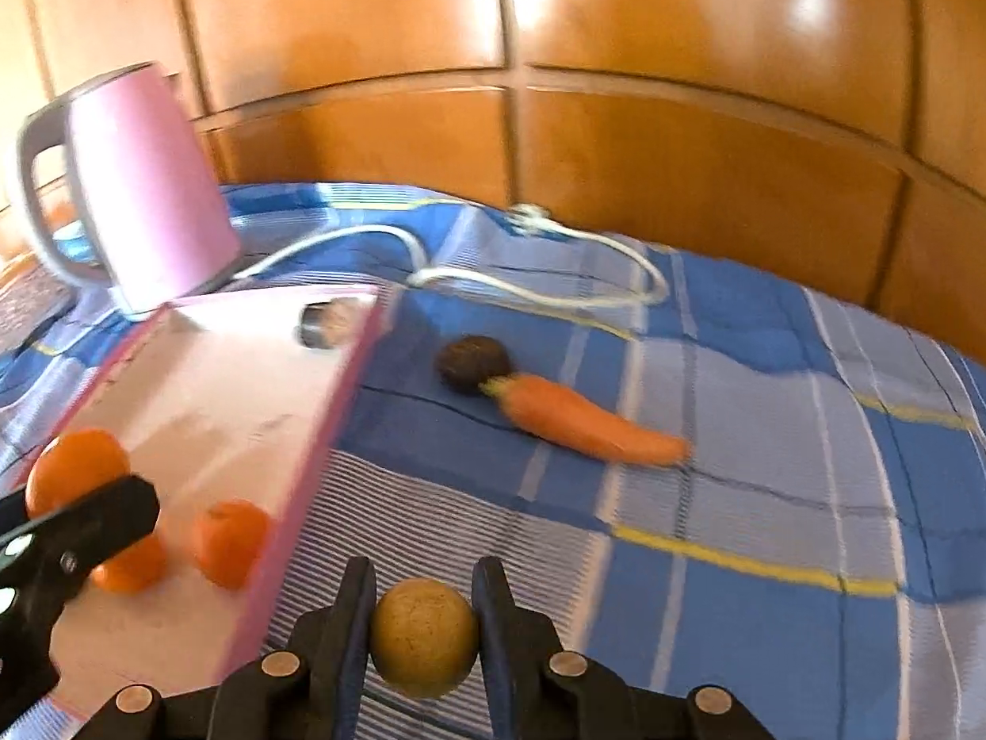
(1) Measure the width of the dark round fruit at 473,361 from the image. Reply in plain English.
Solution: Looks like 4.2 centimeters.
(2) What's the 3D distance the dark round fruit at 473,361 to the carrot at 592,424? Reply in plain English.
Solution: Straight line: 7.9 centimeters.
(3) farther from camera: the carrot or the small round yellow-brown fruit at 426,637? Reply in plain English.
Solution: the carrot
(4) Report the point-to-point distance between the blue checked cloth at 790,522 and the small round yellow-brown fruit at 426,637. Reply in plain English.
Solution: Best guess: 21.0 centimeters.
